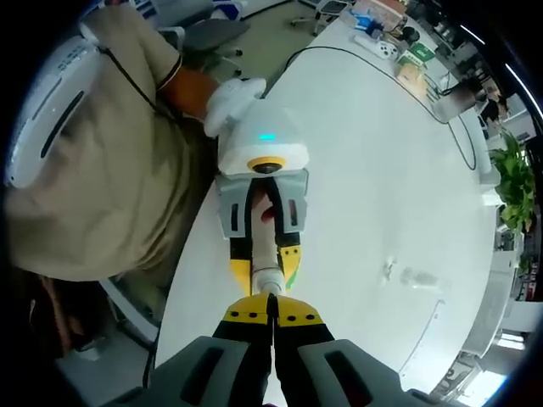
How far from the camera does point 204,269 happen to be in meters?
0.215

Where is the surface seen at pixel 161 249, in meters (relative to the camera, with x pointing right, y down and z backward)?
(-0.186, 0.065, -0.240)

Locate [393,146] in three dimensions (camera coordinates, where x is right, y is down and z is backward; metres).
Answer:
(0.227, -0.125, -0.291)

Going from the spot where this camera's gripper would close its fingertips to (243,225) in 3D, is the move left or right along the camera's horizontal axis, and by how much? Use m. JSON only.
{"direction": "left", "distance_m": 0.045}

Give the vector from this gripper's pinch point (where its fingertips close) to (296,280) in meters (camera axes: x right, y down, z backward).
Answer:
(0.013, 0.040, -0.102)

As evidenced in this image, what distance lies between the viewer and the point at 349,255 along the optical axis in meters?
0.246

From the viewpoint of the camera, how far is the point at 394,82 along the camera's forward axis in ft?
1.092

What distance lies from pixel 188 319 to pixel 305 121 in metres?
0.349

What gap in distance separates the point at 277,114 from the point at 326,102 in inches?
8.86

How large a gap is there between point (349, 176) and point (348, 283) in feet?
0.534

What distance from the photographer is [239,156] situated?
0.117 m

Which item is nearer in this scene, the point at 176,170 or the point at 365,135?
the point at 176,170

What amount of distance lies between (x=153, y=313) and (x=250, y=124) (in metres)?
0.367

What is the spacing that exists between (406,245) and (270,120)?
0.319 m

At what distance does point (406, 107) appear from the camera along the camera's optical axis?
1.064 feet

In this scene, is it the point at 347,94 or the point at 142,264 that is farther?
the point at 347,94

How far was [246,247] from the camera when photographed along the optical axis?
175 millimetres

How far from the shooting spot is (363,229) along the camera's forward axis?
254 millimetres

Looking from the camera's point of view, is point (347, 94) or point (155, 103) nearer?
point (155, 103)

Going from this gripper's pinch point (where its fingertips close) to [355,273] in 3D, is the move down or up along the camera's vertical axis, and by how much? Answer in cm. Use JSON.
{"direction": "down", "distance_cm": 4.2}

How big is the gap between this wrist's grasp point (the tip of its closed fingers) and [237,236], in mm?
75

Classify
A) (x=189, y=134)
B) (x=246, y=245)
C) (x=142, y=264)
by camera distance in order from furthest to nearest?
(x=189, y=134), (x=142, y=264), (x=246, y=245)

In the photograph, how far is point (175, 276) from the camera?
0.208 m

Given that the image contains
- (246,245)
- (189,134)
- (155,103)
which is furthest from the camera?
(189,134)

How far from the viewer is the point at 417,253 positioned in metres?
0.275

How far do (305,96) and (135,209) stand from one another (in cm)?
32.5

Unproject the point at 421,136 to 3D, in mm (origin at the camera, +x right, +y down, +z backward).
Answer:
(355, -180, -319)
